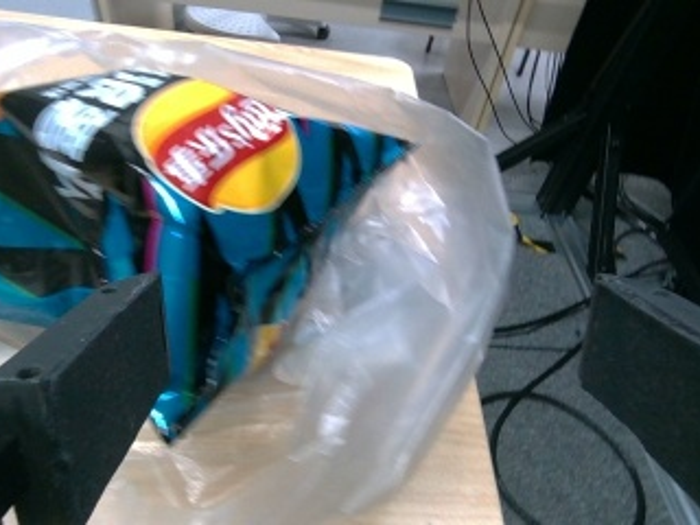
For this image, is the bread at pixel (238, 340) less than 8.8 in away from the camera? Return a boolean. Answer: Not in frame.
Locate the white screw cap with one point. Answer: Not visible.
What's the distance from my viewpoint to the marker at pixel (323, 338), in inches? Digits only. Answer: Marker not found.
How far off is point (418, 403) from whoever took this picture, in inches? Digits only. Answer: 8.5
